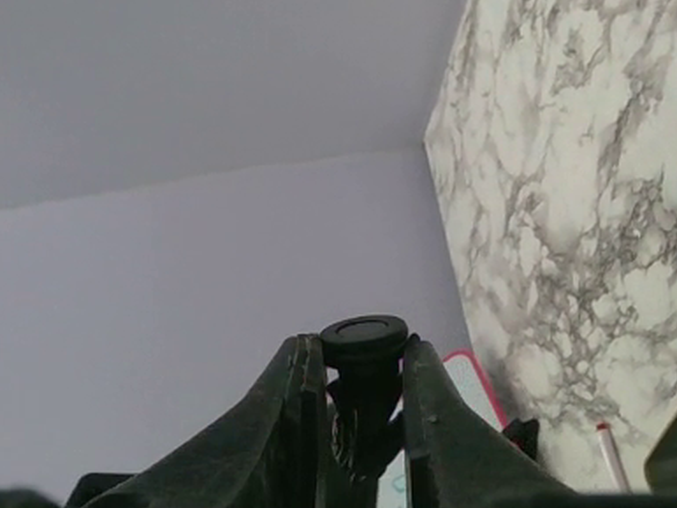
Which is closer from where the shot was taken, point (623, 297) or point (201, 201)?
point (623, 297)

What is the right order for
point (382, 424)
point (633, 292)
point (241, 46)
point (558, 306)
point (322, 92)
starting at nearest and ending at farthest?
point (382, 424), point (633, 292), point (558, 306), point (241, 46), point (322, 92)

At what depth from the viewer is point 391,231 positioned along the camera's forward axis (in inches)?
40.56

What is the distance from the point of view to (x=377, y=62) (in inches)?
33.42

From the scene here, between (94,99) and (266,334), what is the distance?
34.9cm

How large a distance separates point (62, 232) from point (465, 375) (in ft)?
1.796

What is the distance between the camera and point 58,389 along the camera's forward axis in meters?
0.942

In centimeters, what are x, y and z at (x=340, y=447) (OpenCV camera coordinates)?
(0.1, 3.5, 13.7)

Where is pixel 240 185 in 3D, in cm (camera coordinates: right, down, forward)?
(-13.0, -9.2, 103.8)

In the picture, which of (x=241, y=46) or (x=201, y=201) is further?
(x=201, y=201)

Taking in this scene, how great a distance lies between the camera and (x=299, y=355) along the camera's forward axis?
0.129 meters

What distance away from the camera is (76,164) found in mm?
942

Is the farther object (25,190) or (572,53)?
(25,190)

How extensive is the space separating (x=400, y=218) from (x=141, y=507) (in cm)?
97.3

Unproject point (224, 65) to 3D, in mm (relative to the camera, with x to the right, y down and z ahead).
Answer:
(-118, -196, 806)

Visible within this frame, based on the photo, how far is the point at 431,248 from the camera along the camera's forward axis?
3.366 ft

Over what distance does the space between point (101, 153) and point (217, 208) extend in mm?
167

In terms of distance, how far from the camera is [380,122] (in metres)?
0.982

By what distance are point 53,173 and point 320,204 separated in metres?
0.334

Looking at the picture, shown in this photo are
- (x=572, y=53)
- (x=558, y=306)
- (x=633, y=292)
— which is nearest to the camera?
(x=633, y=292)

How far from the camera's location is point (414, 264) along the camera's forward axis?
1.017m

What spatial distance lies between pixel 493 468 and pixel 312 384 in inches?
1.56

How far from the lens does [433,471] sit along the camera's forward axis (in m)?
0.080
